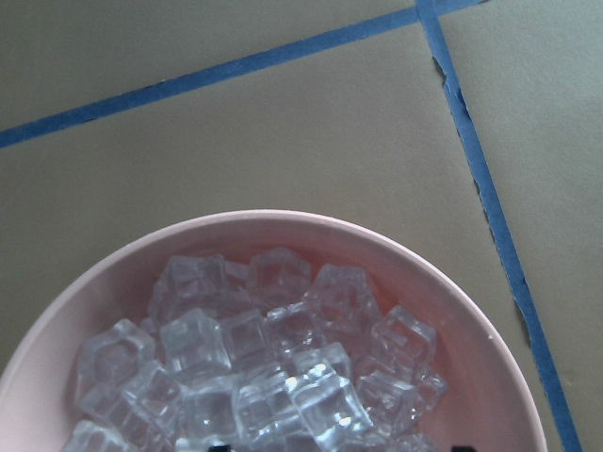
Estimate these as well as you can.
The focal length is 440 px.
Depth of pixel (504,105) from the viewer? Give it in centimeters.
~25.9 cm
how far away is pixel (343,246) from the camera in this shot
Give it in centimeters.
~17.9 cm
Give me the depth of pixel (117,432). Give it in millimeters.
~195 mm
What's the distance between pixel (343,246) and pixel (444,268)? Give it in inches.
~3.9 in
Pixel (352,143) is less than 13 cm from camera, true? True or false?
False
